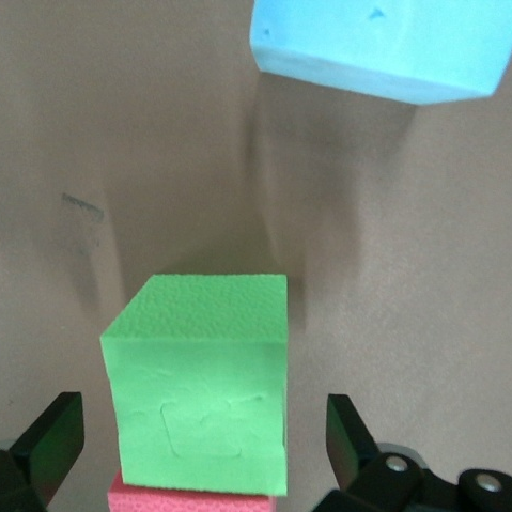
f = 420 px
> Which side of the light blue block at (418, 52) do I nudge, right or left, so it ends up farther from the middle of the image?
left
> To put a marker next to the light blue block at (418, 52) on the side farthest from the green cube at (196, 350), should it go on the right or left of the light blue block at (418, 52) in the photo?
right
